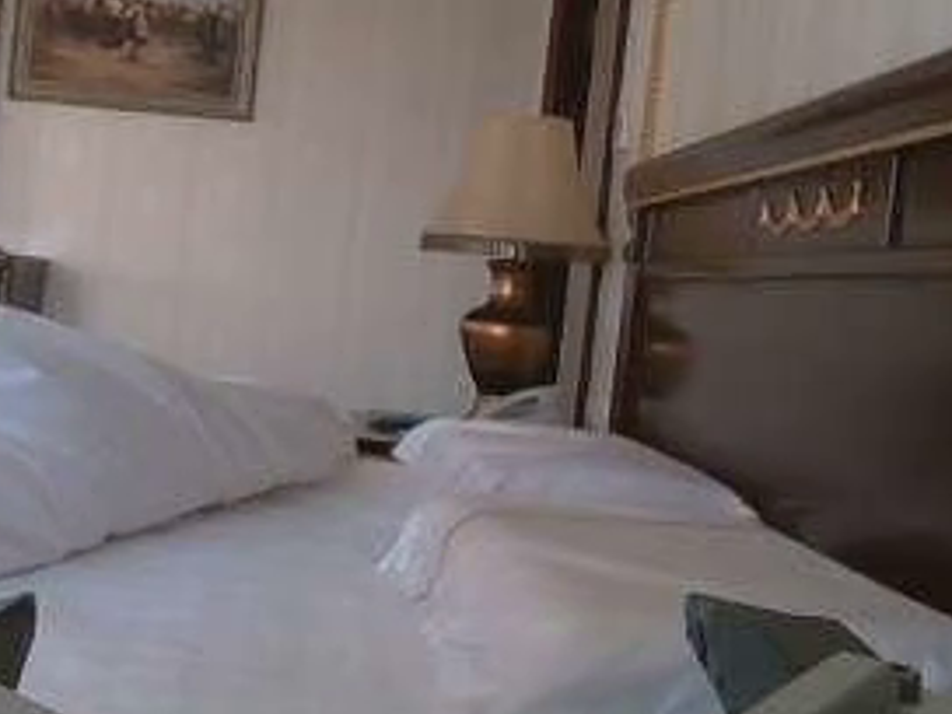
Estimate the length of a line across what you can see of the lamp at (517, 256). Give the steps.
Real size ≈ 56.3 cm
Endpoints: (479, 126), (549, 365)
Size in the image = √((549 - 479)² + (365 - 126)²) = 249 px
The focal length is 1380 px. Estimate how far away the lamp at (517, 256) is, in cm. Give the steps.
Depth = focal length · real size / size in the image = 1380 · 56.3 / 249 = 312.0 cm
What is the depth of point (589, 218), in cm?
305.2
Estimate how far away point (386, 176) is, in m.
4.42
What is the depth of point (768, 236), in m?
1.89
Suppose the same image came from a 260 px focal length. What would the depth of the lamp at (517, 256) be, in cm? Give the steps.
Depth = focal length · real size / size in the image = 260 · 56.3 / 249 = 58.8 cm
